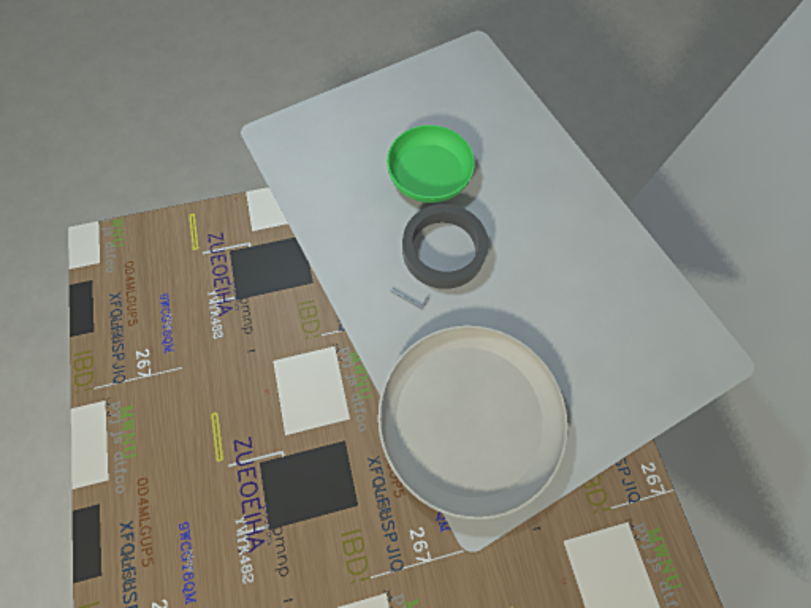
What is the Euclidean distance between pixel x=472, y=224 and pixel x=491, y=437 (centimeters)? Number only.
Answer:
24.0
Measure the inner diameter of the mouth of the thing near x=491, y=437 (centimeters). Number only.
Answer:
18.6
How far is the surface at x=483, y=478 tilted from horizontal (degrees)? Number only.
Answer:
0
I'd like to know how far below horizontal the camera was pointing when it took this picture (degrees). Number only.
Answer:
70
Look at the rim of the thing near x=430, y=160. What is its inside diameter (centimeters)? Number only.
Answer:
10.2
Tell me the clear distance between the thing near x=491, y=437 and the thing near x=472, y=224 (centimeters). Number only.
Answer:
5.3
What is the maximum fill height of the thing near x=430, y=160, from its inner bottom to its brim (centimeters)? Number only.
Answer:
2.2
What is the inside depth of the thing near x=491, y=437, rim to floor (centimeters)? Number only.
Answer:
2.1
